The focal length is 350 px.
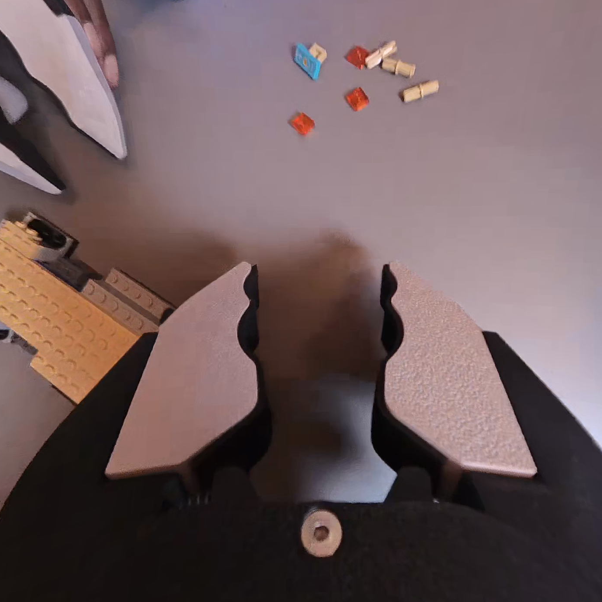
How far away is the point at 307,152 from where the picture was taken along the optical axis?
0.173 m

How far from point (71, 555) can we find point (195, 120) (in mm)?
193

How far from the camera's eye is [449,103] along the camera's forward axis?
158 mm

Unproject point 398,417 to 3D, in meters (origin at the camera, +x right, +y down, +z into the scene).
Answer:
(0.020, 0.023, 0.070)

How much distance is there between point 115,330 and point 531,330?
0.183 m

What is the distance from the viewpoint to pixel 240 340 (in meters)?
0.093

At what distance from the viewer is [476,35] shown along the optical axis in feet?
0.515

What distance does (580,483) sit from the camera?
58 millimetres

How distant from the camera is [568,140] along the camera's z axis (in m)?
0.144

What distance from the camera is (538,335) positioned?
141 mm

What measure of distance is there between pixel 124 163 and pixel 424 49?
16.8cm

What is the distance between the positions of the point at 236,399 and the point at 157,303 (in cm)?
11.7

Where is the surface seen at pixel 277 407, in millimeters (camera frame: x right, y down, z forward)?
(-10, 49, 166)

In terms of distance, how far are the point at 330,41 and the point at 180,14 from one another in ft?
0.300

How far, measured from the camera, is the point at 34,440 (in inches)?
7.64

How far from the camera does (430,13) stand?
0.163m

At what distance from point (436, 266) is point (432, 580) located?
0.420 ft

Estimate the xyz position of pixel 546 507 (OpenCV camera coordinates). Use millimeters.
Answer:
(40, 33, 55)
